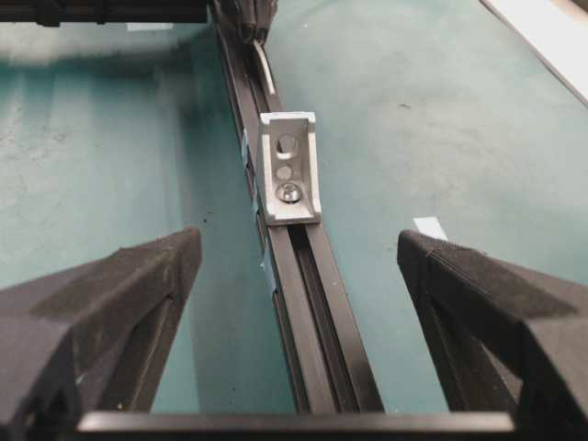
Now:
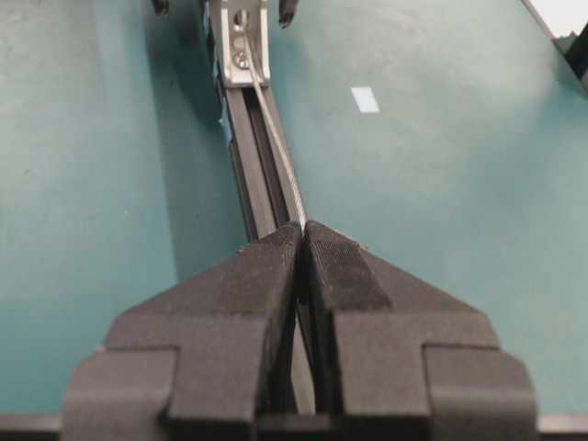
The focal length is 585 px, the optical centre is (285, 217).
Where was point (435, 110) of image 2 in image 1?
[517, 241]
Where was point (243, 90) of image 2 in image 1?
[290, 227]
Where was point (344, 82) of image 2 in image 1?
[404, 212]
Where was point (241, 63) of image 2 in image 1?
[286, 196]
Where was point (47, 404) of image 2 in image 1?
out of view
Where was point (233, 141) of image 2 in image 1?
[278, 289]
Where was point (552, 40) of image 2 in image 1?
out of view
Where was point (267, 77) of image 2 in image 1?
[318, 211]
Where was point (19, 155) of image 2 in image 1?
hidden
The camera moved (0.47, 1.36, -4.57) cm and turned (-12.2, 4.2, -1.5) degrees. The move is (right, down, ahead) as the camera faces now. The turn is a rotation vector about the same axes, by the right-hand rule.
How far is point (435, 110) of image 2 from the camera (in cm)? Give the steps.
Match in image 1: (517, 241)
Lens distortion: small
With the camera's turn undone = (517, 241) rotated by (12.2, -4.2, 1.5) degrees = (472, 122)
Disparity in x = 472 - 435 = 37 px
Pixels from centre = 472 - 285 = 187 px
Depth = (focal length * move right - pixels from centre * move ahead) / disparity = (585 * 0.47 - 187 * (-4.57)) / 37 = (274.95 - (-854.59)) / 37 = 1129.54 / 37 = 30.5 cm
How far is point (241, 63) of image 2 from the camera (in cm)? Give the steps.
Match in image 1: (286, 196)
Lens distortion: small
With the camera's turn undone = (286, 196) rotated by (12.2, -4.2, 1.5) degrees = (244, 68)
Disparity in y = 68 - 63 = 5 px, too small to triangulate
Depth by eye: about 24.4 cm
